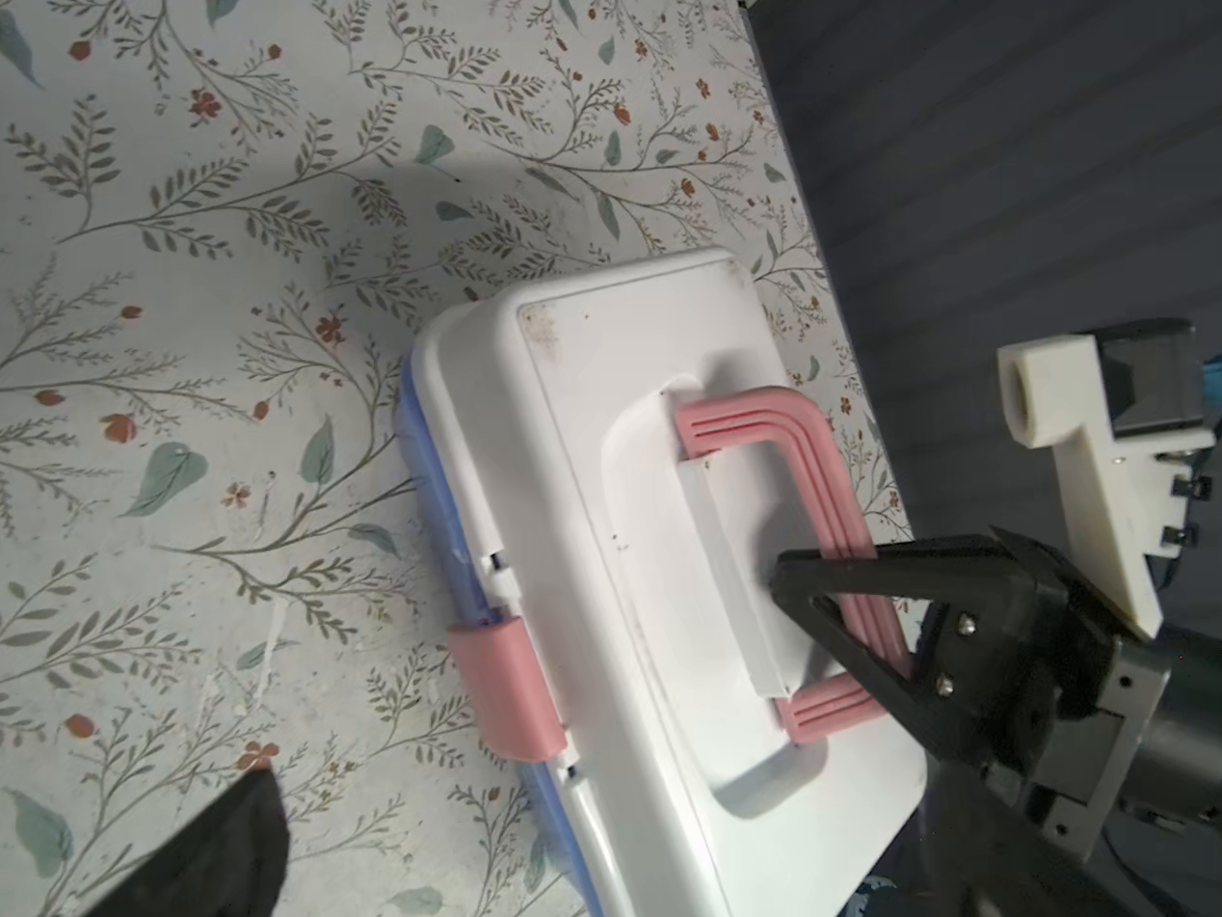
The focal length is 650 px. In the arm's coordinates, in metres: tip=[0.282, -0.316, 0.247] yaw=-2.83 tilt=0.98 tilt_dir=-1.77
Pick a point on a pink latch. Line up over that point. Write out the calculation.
Pink latch: at (495, 656)
Where the gripper would land: (261, 731)
Gap right in the image ≈ 0.048 m
Gap up in the image ≈ 0.025 m
Image right, in the arm's axes = (cos(yaw), sin(yaw)) = (cos(-2.83), sin(-2.83)) = (-0.952, -0.307)
Image up, in the arm's axes = (-sin(yaw), cos(yaw)) = (0.307, -0.952)
Move = gap right × image right + gap up × image up = 0.048 × (-0.952, -0.307) + 0.025 × (0.307, -0.952) = (-0.038, -0.039) m
New position = tip + move = (0.282, -0.316) + (-0.038, -0.039) = (0.244, -0.355) m
Distance to move = √((-0.038)² + (-0.039)²) = 0.054 m
Lined up to begin with (within 0.02 m)? 0.054 ≥ 0.02, so no
